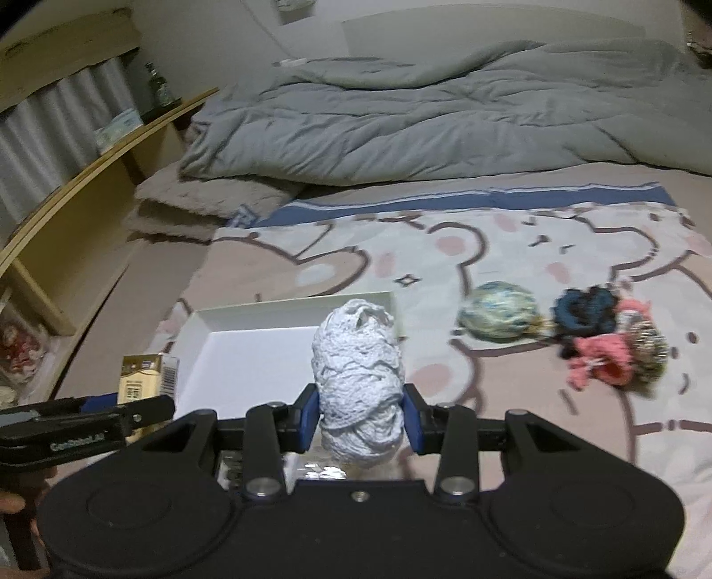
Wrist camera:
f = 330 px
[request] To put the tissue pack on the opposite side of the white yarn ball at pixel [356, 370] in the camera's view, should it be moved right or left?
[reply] right
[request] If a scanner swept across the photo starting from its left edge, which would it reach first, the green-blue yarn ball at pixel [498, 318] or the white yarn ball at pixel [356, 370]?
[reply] the white yarn ball
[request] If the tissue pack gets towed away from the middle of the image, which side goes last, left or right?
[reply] right
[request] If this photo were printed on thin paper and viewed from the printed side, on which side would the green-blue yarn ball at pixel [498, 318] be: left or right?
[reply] right
